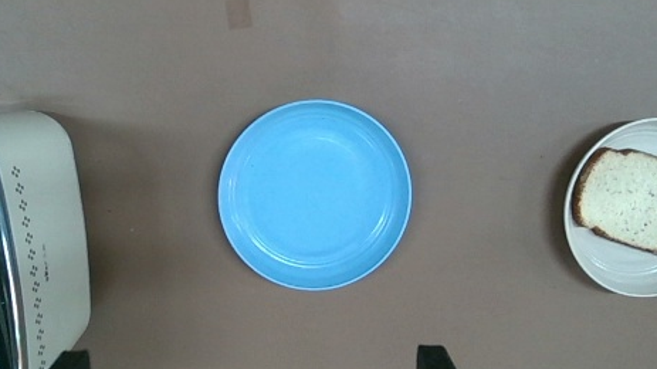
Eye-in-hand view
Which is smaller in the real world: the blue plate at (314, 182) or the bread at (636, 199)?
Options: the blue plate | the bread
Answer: the bread
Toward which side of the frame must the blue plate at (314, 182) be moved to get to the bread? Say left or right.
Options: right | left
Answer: right
